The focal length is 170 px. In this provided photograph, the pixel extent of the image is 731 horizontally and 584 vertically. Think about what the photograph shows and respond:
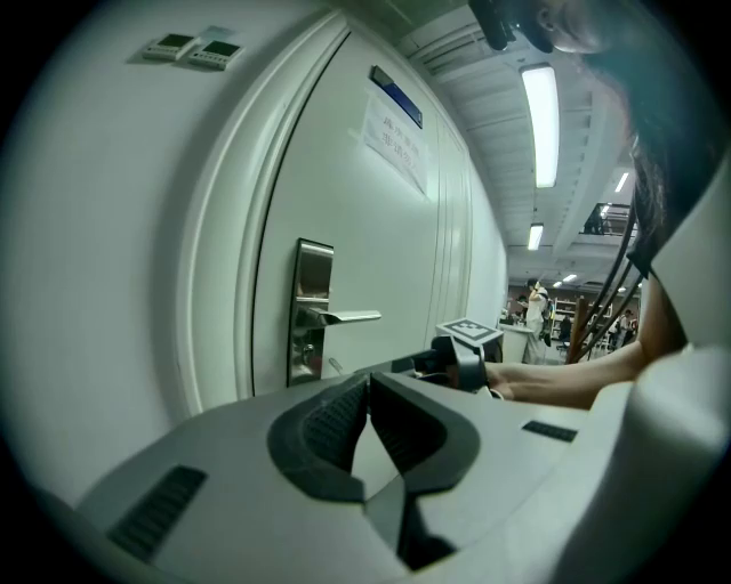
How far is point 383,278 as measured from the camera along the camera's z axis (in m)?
0.41

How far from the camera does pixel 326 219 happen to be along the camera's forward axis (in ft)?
0.97

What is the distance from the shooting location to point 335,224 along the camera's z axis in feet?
1.01

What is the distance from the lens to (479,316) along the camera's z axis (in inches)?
49.46

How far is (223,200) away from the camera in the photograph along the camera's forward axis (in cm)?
17.0

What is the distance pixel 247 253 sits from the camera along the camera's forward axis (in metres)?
0.21

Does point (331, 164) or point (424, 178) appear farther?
point (424, 178)

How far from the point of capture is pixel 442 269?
25.54 inches

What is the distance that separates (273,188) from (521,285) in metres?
4.66

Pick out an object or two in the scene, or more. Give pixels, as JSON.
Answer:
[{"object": "paper notice", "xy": [394, 127]}]

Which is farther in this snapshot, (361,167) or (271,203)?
(361,167)

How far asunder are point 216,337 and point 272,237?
16.2 centimetres

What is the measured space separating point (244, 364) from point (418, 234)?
0.54 metres

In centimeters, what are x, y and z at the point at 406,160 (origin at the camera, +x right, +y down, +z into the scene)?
(12.2, -39.3, 43.9)

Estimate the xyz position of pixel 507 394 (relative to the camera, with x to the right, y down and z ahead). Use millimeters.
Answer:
(140, 102, 126)

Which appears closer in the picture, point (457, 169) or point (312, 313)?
point (312, 313)

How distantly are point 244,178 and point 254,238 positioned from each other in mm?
89

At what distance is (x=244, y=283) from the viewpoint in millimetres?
216
